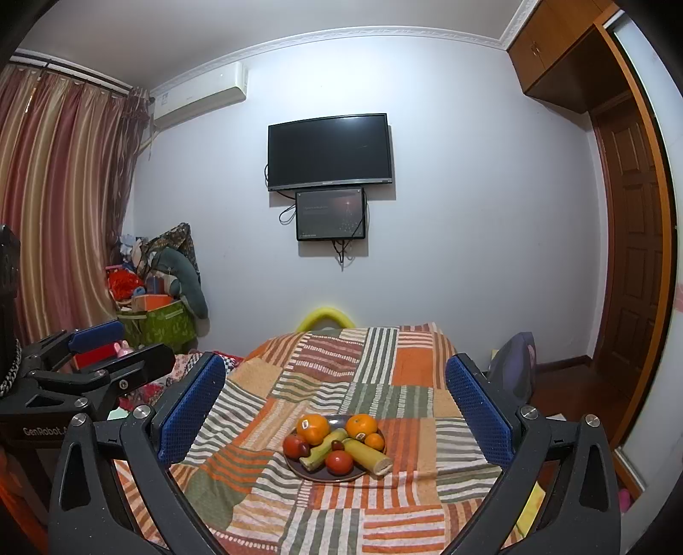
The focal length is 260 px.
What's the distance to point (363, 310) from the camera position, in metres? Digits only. 1.594
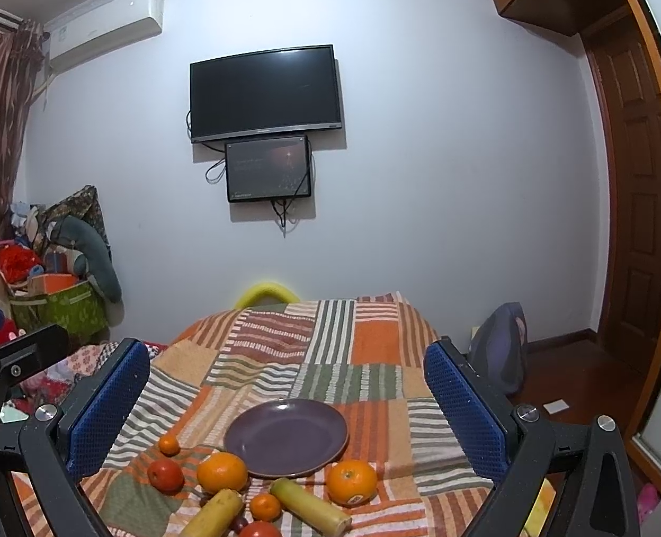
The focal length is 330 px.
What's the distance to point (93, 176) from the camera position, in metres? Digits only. 1.476
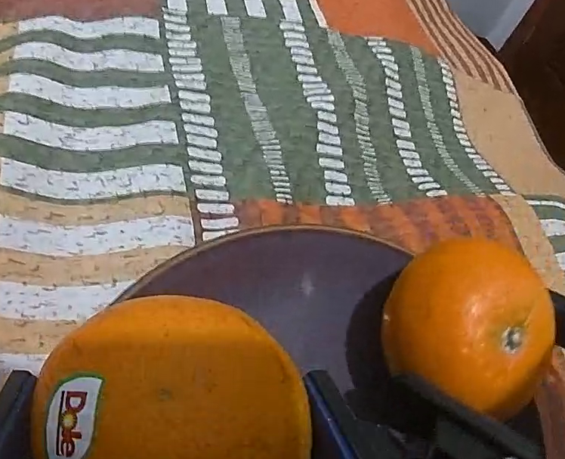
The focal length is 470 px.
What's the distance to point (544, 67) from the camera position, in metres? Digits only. 1.720
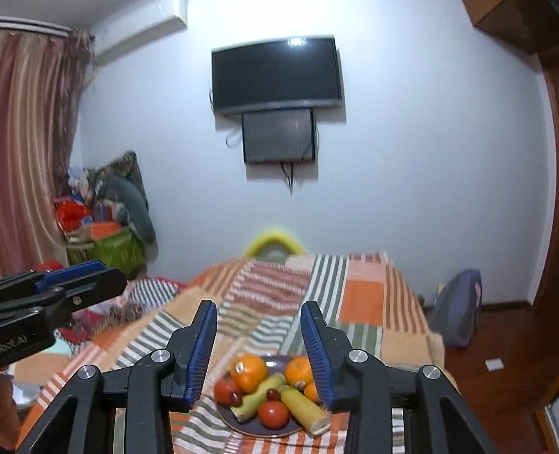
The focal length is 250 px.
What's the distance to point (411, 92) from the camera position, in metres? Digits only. 1.184
